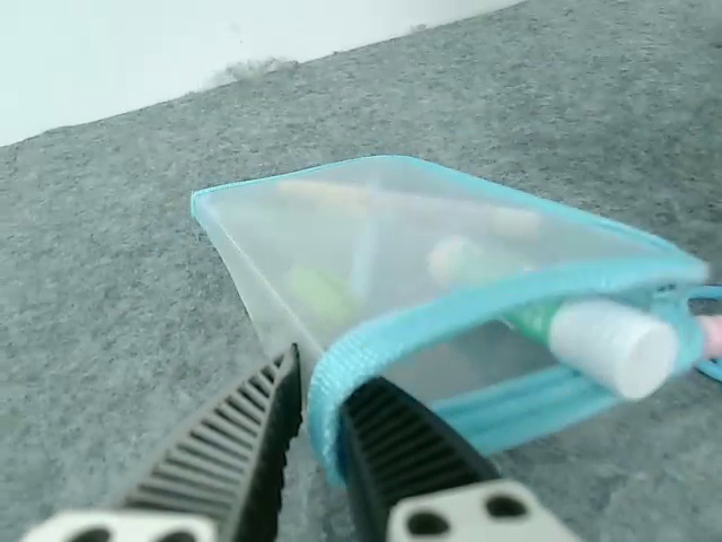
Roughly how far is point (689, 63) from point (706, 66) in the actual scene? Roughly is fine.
about 1 cm

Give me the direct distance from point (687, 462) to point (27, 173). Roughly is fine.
about 39 cm

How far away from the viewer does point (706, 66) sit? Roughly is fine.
about 34 cm

